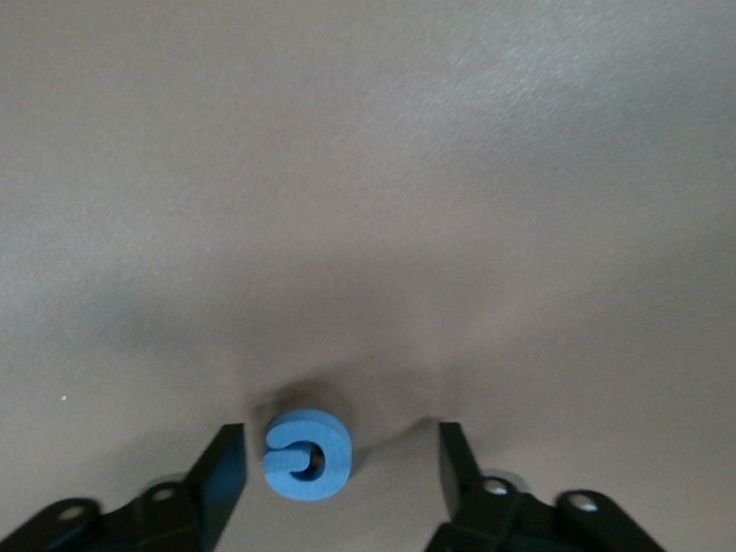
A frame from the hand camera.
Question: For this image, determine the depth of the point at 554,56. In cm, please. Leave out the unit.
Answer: 13.8

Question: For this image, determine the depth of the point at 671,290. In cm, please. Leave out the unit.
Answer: 15.1

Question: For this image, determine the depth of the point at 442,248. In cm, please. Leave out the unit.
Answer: 14.9

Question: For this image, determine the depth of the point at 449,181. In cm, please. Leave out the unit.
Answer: 14.5

